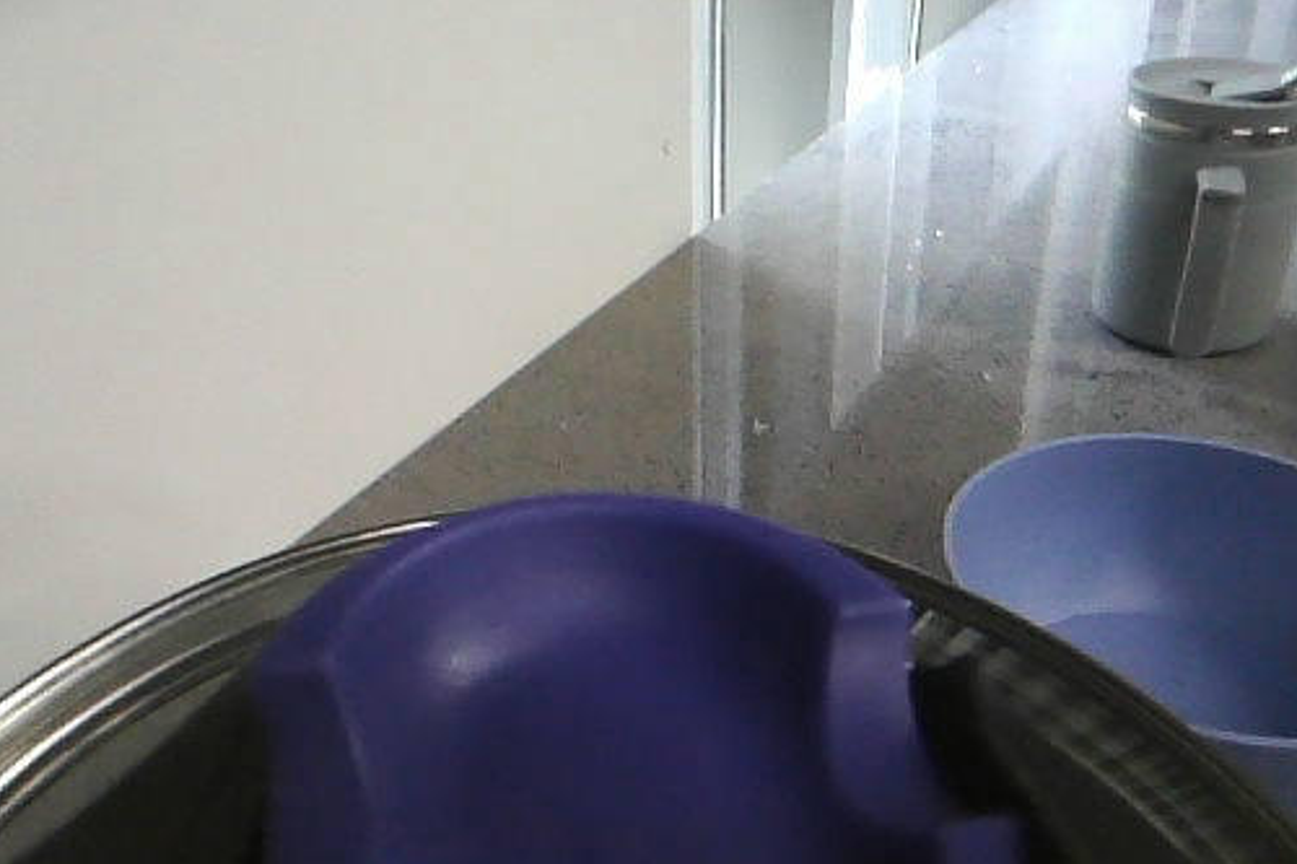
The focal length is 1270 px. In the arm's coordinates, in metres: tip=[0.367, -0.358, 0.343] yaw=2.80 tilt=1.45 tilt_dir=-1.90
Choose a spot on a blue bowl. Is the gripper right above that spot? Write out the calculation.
Blue bowl: at (605, 797)
Going straight down, the gripper lands at: (612, 744)
Gap right in the picture ≈ 0.000 m
Gap up in the picture ≈ -0.014 m
Picture right, in the arm's axes = (cos(yaw), sin(yaw)) = (cos(2.80), sin(2.80)) = (-0.942, 0.335)
Picture up, in the arm's axes = (-sin(yaw), cos(yaw)) = (-0.335, -0.942)
Move = gap right · picture right + gap up · picture up = 0.000 · (-0.942, 0.335) + (-0.014) · (-0.335, -0.942) = (0.005, 0.013) m
Goal = tip + move = (0.367, -0.358) + (0.005, 0.013) = (0.372, -0.345) m
Length of the move = √(0.005² + 0.013²) = 0.014 m
Lined up (within 0.02 m)? 0.014 < 0.02, so yes
